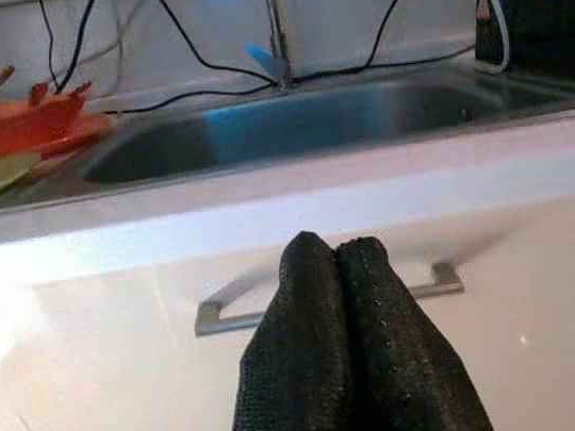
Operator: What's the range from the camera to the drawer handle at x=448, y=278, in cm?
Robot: 30.9 centimeters.
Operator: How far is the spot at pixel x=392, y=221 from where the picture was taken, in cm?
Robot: 28.5 centimeters.
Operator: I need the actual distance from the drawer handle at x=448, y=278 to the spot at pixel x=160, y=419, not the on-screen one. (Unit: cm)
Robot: 28.6 centimeters.
